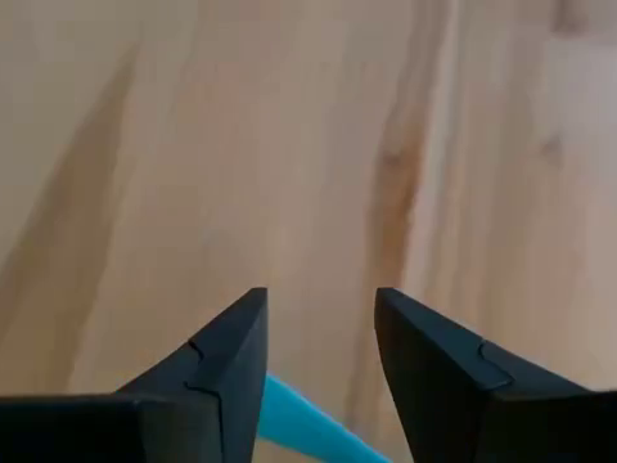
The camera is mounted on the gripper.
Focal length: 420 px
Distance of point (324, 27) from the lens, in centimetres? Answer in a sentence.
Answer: In camera coordinates, point (324, 27) has a depth of 15.7 cm.
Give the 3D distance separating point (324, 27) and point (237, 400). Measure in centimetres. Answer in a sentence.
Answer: Measured point to point, point (324, 27) and point (237, 400) are 13.8 cm apart.
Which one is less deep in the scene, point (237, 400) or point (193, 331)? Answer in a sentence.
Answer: Of point (237, 400) and point (193, 331), nearest the camera position is point (237, 400).
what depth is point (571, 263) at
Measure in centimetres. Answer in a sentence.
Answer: Point (571, 263) appears at a camera distance of 15.7 cm.
